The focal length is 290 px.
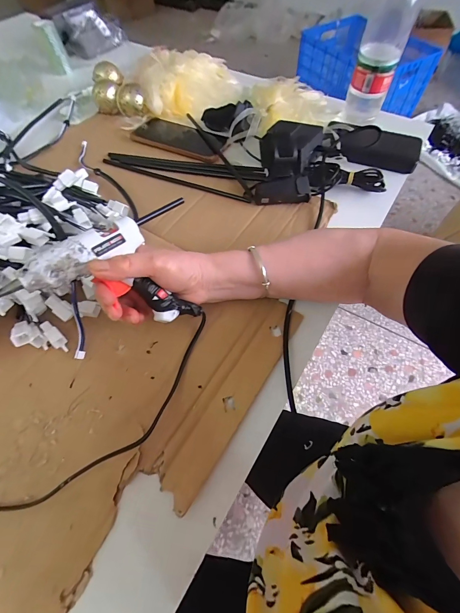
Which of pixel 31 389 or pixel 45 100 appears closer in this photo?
pixel 31 389

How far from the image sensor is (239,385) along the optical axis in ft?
0.965

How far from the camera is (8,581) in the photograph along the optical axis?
0.239 m

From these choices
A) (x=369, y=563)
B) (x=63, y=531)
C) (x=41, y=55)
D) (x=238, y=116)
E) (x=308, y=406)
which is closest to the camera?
(x=369, y=563)

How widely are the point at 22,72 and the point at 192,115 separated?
1.598 feet

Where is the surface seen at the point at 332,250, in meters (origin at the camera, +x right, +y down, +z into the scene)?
(0.110, -0.060, 0.297)

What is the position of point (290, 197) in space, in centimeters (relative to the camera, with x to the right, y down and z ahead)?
(8.8, -15.7, 39.6)

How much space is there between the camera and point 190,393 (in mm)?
295

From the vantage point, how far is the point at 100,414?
0.288 m

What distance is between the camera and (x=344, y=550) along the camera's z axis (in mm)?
204

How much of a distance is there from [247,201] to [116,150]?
265 mm

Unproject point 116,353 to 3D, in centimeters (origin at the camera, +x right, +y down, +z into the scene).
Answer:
(-12.4, 5.1, 31.9)

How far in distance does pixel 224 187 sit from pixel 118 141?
0.233 meters

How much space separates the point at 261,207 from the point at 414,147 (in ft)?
0.922

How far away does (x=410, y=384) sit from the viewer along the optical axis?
1048 millimetres

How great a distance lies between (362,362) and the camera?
109.4 centimetres

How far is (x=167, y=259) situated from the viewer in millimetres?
261

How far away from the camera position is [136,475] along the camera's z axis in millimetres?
269

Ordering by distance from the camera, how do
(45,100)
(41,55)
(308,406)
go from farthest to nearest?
(308,406)
(41,55)
(45,100)

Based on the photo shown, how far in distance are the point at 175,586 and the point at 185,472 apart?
7.5cm

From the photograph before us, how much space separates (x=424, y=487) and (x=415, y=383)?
1.059 m

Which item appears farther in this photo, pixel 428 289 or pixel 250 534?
pixel 250 534

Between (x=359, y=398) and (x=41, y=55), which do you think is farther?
(x=359, y=398)
